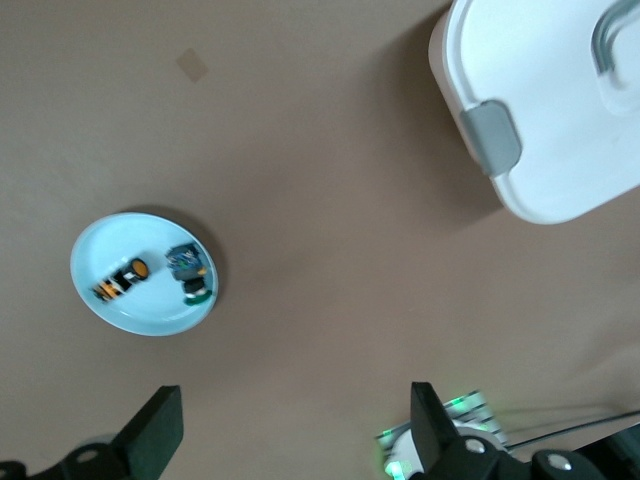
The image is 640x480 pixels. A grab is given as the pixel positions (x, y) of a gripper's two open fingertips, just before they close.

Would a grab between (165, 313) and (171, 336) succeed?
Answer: Yes

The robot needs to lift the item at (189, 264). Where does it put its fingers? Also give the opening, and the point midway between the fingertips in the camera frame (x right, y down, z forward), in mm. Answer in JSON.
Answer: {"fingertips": [[178, 292], [213, 313]], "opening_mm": 57, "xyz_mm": [-179, 83, 547]}

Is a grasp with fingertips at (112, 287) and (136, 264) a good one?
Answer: No

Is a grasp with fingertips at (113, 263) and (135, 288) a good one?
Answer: Yes

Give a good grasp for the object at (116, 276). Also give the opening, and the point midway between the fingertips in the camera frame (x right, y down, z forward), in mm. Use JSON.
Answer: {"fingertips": [[111, 261], [136, 290]], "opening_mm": 52, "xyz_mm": [-268, 43, 521]}

